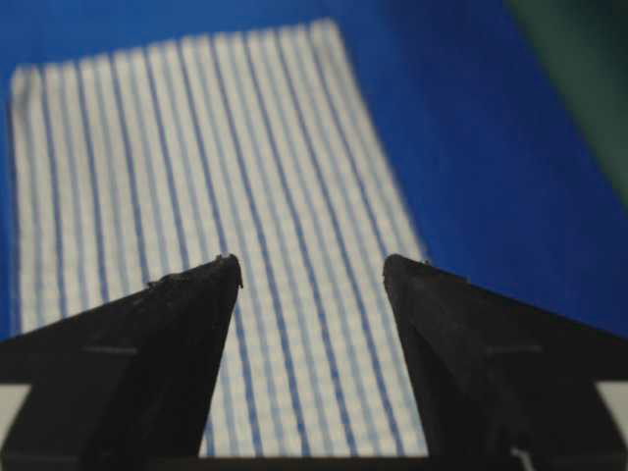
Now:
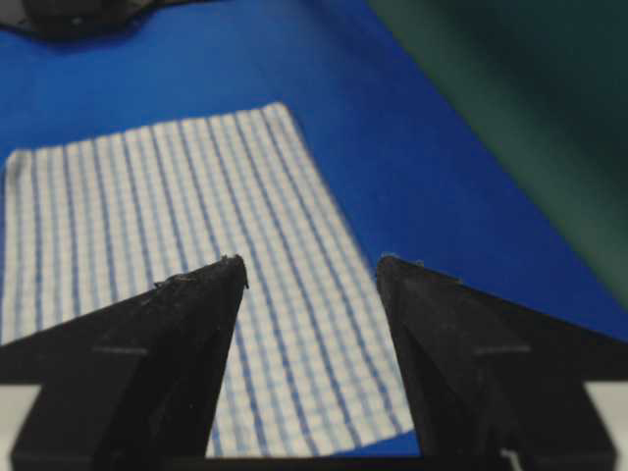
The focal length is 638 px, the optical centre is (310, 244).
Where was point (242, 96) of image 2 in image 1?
[285, 9]
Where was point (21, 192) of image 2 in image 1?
[31, 130]
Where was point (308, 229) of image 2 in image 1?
[360, 202]
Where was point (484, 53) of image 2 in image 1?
out of view
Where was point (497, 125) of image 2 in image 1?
[582, 77]
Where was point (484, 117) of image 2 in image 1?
[567, 63]
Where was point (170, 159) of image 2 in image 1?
[202, 94]
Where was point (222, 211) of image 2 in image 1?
[263, 171]
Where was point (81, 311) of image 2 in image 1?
[110, 294]
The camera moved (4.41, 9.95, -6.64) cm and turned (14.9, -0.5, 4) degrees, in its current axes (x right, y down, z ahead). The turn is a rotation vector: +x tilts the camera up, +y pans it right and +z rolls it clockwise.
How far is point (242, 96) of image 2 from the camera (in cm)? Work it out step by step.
In image 1: (285, 9)
Lens distortion: small
With the camera's turn undone = (285, 9) rotated by (-14.9, 0.5, -4) degrees = (282, 186)
Parallax in y = 186 - 96 = 90 px
Pixels from centre = 186 - 244 = -58 px
Depth = (focal length * move down - pixels from centre * move ahead) / parallax = (638 * 9.95 - (-58) * (-6.64)) / 90 = (6348.1 - 385.12) / 90 = 5962.98 / 90 = 66.3 cm
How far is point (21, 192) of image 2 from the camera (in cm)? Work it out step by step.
In image 1: (31, 130)
Lens distortion: small
With the camera's turn undone = (31, 130) rotated by (-14.9, 0.5, -4) degrees = (39, 317)
Parallax in y = 317 - 192 = 125 px
Pixels from centre = 317 - 244 = 73 px
Depth = (focal length * move down - pixels from centre * move ahead) / parallax = (638 * 9.95 - 73 * (-6.64)) / 125 = (6348.1 - (-484.72)) / 125 = 6832.82 / 125 = 54.7 cm
